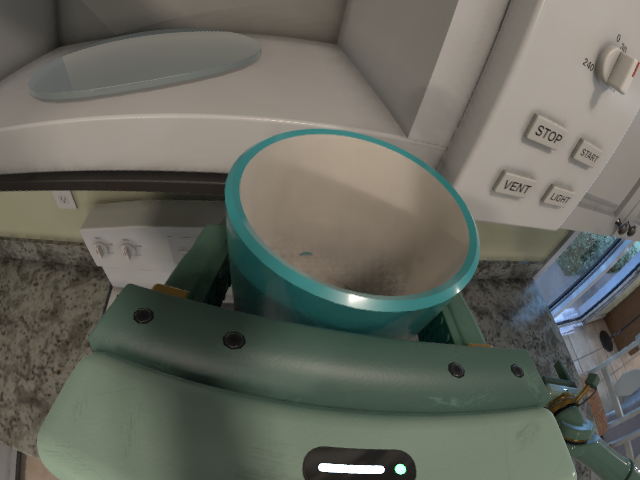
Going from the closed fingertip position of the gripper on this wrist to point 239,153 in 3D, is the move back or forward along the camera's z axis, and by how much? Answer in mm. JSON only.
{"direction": "forward", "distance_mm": 49}

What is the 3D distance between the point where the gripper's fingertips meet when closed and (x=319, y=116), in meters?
0.097

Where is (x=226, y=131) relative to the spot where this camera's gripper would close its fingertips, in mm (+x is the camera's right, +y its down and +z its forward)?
(-68, -70, 34)

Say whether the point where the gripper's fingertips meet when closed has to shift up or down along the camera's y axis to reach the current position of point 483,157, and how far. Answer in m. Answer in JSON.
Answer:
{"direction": "up", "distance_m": 0.055}

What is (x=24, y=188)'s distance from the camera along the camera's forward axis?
0.562 feet

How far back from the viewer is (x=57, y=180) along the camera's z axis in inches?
6.93

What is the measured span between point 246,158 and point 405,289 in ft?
0.283

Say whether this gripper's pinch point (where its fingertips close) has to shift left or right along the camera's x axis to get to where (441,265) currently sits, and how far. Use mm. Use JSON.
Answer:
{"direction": "right", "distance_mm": 38}

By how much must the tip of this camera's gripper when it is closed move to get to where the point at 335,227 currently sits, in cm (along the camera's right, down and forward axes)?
(0.2, -0.4, -0.5)

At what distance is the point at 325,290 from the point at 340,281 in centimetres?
11.3

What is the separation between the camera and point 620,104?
14.4 centimetres

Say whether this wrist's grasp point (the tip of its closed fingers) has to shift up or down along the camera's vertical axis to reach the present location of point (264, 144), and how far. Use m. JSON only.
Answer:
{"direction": "up", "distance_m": 0.029}

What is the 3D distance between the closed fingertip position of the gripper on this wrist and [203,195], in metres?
0.598

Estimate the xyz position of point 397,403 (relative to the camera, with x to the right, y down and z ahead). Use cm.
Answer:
(1.5, 3.2, 5.2)

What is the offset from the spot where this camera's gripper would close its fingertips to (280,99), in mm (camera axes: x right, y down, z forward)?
(-35, -104, 59)

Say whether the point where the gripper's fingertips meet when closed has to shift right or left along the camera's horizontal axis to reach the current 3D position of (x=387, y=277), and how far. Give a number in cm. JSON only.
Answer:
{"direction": "right", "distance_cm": 2.8}

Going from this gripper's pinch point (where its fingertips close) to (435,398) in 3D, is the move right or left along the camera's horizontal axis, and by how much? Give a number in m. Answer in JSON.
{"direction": "right", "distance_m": 0.019}

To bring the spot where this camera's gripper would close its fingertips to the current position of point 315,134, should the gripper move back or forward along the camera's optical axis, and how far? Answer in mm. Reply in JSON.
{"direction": "back", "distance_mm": 43}

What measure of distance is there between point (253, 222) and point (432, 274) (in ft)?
0.232

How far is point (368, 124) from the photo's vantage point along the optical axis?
0.681ft
